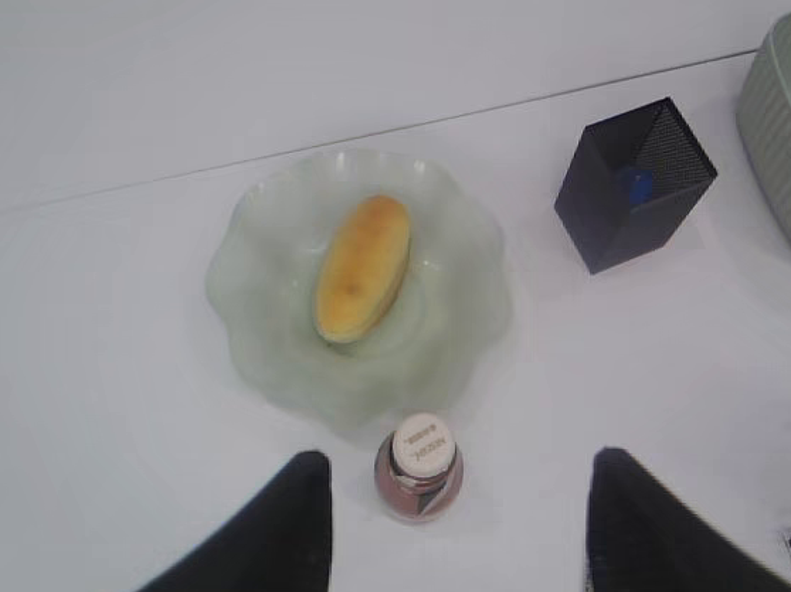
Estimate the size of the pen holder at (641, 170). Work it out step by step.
True span: about 12.1 cm
Edge pixels: (563, 220), (699, 144)
Apparent span = sqrt((699 - 563)^2 + (220 - 144)^2) = 156 px
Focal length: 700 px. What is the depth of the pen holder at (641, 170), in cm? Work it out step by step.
Depth = focal length * true span / apparent span = 700 * 12.1 / 156 = 54.3 cm
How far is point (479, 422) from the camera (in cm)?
52.5
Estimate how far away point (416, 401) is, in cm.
49.1
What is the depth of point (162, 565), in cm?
47.8
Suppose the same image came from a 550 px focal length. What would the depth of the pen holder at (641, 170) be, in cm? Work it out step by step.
Depth = focal length * true span / apparent span = 550 * 12.1 / 156 = 42.7 cm
